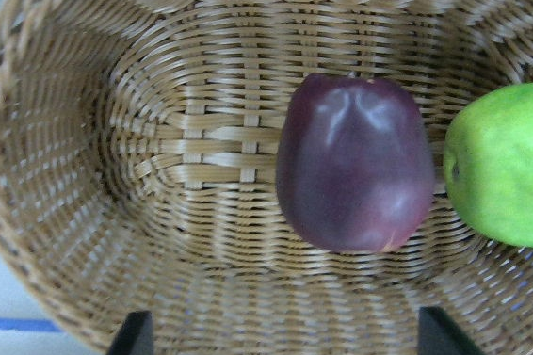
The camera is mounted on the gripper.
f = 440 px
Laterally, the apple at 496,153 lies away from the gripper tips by 10 cm right.
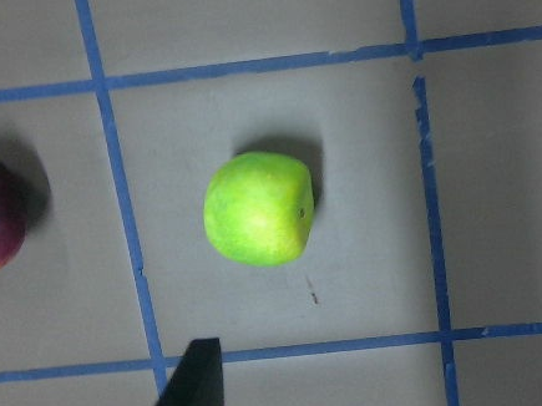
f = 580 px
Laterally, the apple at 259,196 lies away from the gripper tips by 7 cm left.
